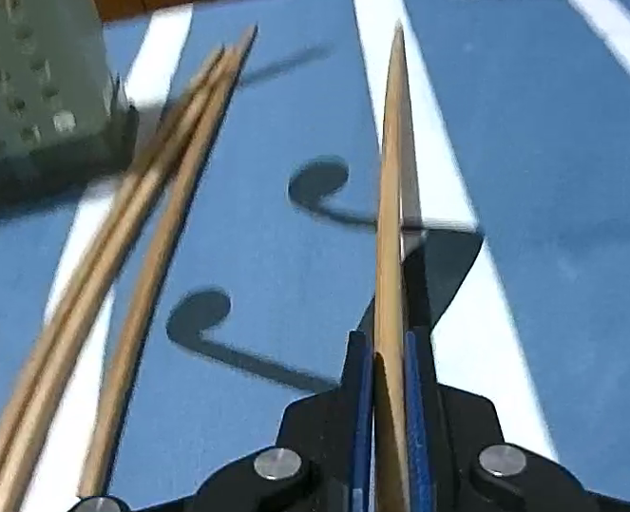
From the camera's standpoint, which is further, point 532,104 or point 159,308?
point 532,104

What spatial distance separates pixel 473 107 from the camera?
0.796 feet

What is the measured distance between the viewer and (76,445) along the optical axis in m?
0.165

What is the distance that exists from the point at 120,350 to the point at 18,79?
11.8cm

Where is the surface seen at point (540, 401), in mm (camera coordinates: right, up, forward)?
(61, -42, 151)

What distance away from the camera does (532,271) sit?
0.593ft

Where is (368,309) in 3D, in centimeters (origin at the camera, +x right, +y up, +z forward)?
(1.6, -1.7, 18.2)

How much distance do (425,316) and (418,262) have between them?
0.074 ft

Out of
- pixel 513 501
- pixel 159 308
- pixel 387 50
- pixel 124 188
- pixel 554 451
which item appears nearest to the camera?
pixel 513 501

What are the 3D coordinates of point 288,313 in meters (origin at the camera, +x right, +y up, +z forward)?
(-0.009, -0.018, 0.186)

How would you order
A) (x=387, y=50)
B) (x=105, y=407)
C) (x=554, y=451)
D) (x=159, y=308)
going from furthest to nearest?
(x=387, y=50) > (x=159, y=308) > (x=105, y=407) > (x=554, y=451)

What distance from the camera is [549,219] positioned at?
0.194 meters

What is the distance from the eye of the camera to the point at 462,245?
7.59 inches

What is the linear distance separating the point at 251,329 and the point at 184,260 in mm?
42

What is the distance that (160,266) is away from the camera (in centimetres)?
20.6

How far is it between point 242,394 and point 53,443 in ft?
0.212

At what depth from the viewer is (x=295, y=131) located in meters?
0.249

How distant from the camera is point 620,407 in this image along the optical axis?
0.473 feet

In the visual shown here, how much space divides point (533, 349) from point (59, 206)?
7.88 inches

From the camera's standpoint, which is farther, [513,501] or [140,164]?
[140,164]

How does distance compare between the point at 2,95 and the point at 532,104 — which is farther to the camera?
the point at 532,104

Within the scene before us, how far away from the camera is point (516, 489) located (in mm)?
70

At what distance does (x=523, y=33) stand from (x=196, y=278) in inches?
8.27
